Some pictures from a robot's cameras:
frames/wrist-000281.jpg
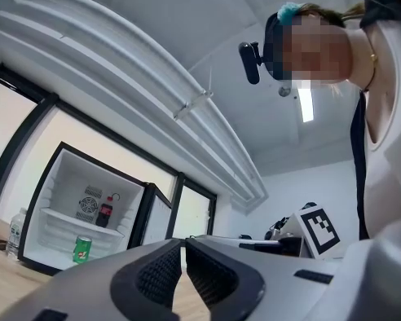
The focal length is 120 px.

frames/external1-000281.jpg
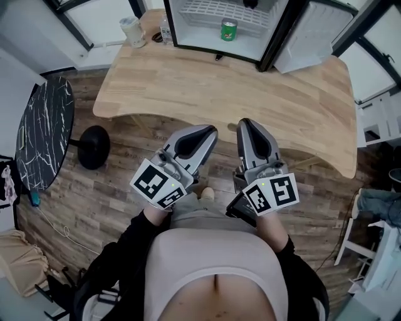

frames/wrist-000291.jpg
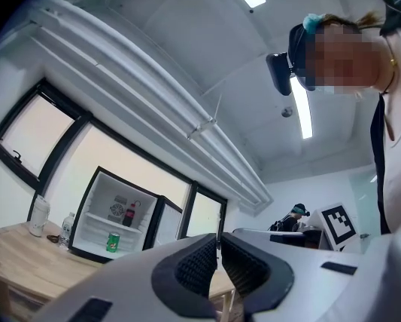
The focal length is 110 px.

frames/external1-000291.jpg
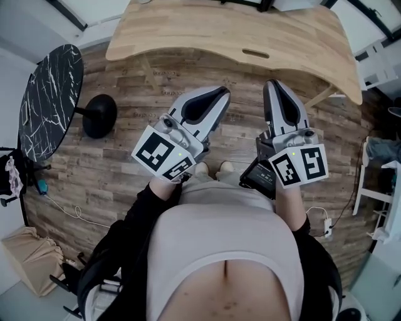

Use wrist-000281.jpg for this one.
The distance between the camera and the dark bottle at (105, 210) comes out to 17.5 in.
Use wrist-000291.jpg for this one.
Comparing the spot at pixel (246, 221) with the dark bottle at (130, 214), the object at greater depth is the spot at pixel (246, 221).
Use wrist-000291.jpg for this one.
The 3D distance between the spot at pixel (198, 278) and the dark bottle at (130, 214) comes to 32.0 in.
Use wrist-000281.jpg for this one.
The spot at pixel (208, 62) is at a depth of 65.1 in.
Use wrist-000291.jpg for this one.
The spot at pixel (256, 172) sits 109.3 in from the camera.
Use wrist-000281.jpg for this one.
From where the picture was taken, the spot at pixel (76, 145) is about 29.9 in away.
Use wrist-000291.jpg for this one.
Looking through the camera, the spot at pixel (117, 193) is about 27.3 in away.
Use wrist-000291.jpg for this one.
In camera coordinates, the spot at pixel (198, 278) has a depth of 2.3 in.
